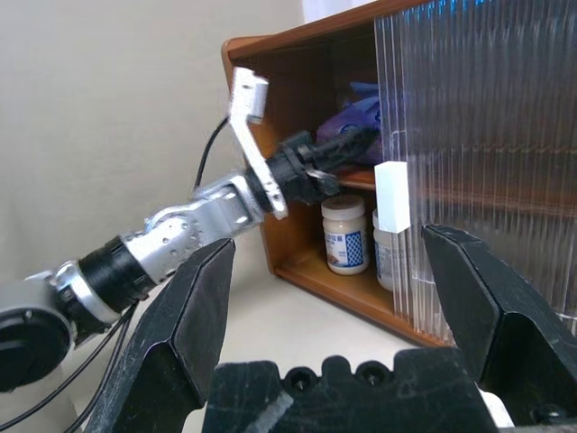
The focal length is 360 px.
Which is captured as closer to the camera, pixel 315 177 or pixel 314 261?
pixel 315 177

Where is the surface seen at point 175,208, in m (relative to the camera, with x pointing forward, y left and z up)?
(0.305, 0.093, 0.008)

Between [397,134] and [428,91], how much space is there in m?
0.043

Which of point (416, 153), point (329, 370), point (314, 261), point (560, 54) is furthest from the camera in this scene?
point (314, 261)

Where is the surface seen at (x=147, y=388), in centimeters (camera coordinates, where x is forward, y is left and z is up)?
(6.5, 2.5, -3.2)

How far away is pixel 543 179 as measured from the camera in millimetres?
244

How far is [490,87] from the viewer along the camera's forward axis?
246mm

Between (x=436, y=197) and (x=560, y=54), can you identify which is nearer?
(x=560, y=54)

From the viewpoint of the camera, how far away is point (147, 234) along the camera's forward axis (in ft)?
0.962

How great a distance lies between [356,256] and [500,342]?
16.10 inches

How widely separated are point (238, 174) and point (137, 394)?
0.275 meters

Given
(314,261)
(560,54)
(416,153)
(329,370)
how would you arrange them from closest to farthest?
(329,370)
(560,54)
(416,153)
(314,261)

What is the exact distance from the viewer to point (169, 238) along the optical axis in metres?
0.295

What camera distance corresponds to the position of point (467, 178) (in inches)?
10.95

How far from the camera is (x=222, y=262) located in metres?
0.100

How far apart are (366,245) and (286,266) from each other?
0.415ft

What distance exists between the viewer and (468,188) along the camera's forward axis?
28.0cm

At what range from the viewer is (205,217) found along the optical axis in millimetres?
308

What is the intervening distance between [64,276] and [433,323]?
0.335 meters

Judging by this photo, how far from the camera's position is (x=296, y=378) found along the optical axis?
0.203ft

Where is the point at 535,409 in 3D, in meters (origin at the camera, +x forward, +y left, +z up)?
(0.062, -0.045, -0.034)

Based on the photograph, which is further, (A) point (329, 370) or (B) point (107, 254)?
(B) point (107, 254)

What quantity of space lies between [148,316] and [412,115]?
10.82 inches
